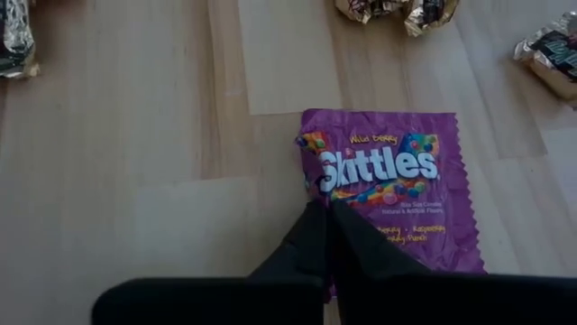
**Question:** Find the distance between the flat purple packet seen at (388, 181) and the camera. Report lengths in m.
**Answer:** 0.114 metres from the camera.

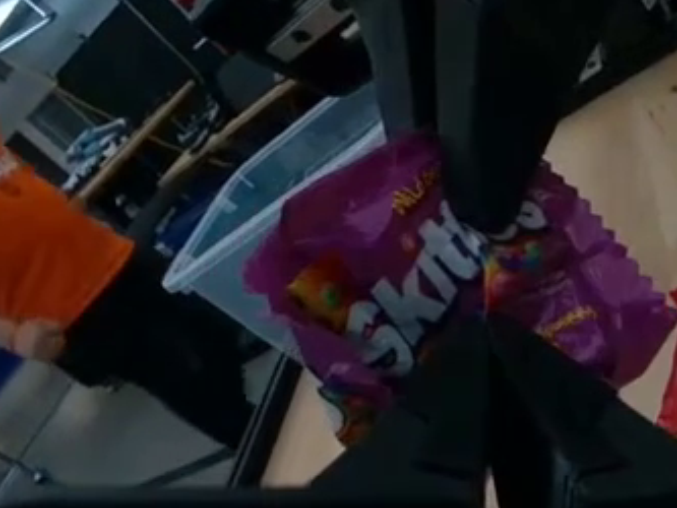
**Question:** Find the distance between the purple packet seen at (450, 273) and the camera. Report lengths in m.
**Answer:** 0.109 metres from the camera.

